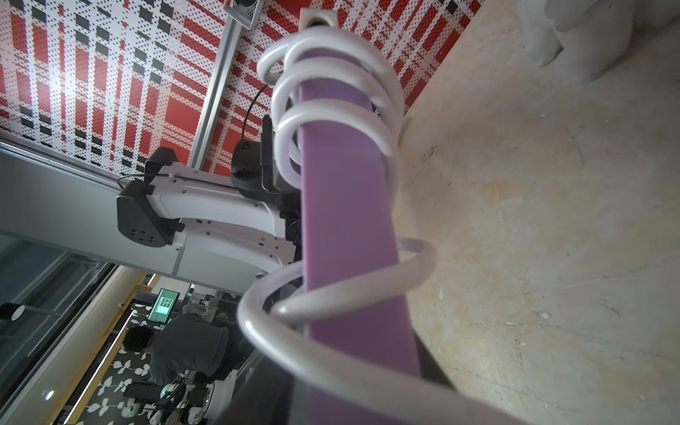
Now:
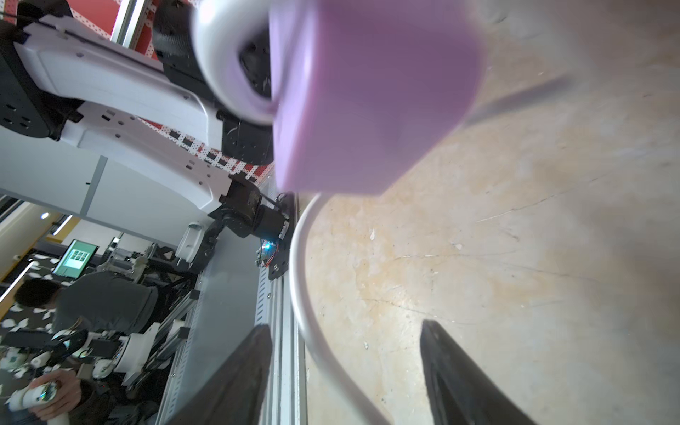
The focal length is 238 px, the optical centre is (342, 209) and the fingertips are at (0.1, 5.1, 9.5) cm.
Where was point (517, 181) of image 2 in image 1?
[604, 243]
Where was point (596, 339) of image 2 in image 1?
out of view
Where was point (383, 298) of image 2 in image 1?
[465, 367]
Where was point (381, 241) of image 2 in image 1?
[452, 302]
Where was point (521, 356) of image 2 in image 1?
out of view
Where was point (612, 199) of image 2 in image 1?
out of view
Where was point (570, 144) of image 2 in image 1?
[663, 202]
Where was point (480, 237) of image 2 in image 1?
[569, 306]
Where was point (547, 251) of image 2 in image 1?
[661, 331]
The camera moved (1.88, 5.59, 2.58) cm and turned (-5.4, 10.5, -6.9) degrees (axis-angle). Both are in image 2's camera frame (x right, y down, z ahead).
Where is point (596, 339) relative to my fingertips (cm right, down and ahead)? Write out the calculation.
In image 1: out of view, so can't triangulate
Estimated depth ≈ 15.1 cm
Right of the camera ≈ 16.2 cm
Down from the camera ≈ 7.7 cm
From the fingertips = (right, down, depth) - fingertips = (16.2, 7.7, 15.1) - (0.1, 5.1, 9.5) = (16.1, 2.6, 5.6) cm
Between the fingers? no
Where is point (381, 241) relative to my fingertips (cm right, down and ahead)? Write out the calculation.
In image 1: (452, 302)
Lens distortion: small, but non-square pixels can throw off triangulation
Estimated depth ≈ 31.3 cm
Right of the camera ≈ 5.2 cm
Down from the camera ≈ 4.0 cm
From the fingertips = (right, down, depth) - fingertips = (5.2, 4.0, 31.3) - (0.1, 5.1, 9.5) = (5.1, -1.1, 21.8) cm
Between the fingers? no
